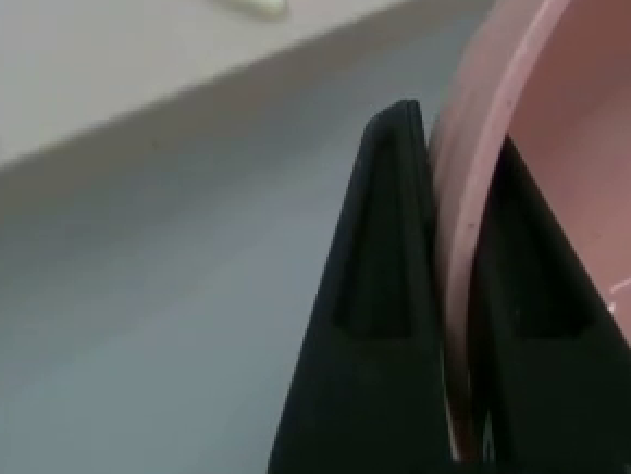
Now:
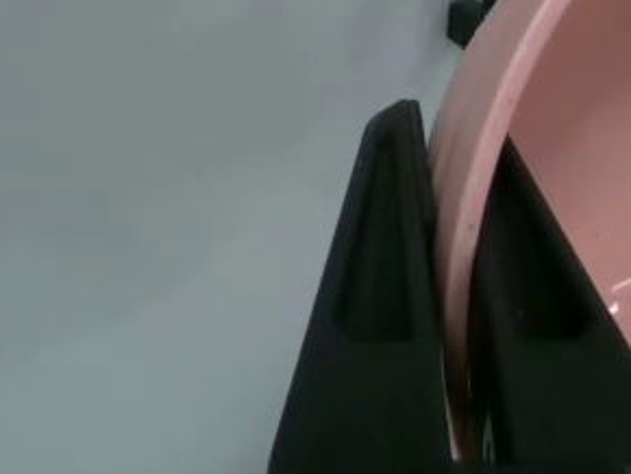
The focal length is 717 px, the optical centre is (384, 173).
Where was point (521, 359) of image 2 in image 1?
on the gripper
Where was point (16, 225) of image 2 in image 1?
[160, 446]
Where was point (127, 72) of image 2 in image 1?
[240, 353]
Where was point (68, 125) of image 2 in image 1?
[201, 388]
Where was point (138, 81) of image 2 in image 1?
[246, 355]
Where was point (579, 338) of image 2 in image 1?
on the gripper
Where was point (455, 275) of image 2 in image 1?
on the gripper
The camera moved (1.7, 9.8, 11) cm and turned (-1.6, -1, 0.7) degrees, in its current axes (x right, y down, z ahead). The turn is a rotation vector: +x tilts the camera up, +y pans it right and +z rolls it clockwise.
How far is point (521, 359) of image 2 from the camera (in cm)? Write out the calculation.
Match in image 1: it moves with the camera, so can't triangulate
Estimated depth ≈ 7.8 cm
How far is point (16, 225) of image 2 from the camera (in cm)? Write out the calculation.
Match in image 1: (160, 446)
Lens distortion: small
Corrected for the turn = (160, 446) rotated by (1.6, 1, -0.7) degrees = (179, 425)
Shift in y = 425 − 225 = 200 px
Pixels from centre = 425 − 173 = 252 px
Depth = (focal length × move down − pixels from centre × move ahead) ÷ shift = (717 × 9.8 − 252 × 11) ÷ 200 = (7026.6 − 2772) ÷ 200 = 4254.6 ÷ 200 = 21.3 cm
